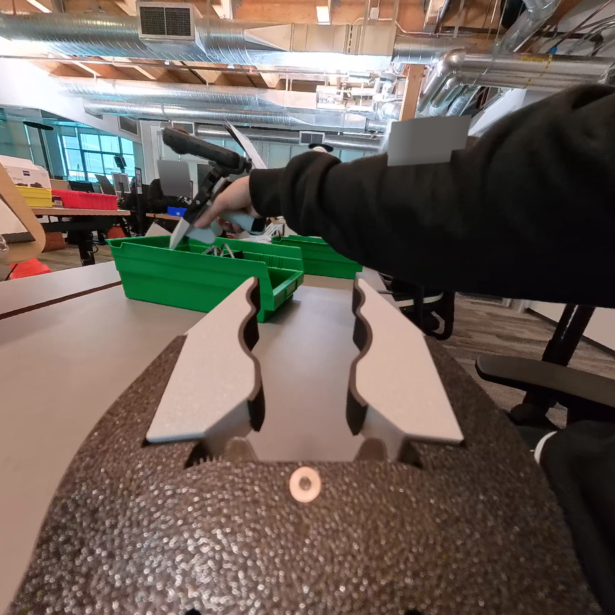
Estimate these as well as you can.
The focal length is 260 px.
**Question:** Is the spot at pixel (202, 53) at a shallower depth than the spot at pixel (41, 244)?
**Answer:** No.

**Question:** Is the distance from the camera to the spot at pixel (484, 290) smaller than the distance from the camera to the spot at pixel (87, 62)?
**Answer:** Yes.

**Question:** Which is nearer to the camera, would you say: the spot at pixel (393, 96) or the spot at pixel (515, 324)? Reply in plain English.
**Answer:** Closer: the spot at pixel (515, 324)

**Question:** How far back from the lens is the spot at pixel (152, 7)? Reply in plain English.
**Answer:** Close to 2.8 metres.

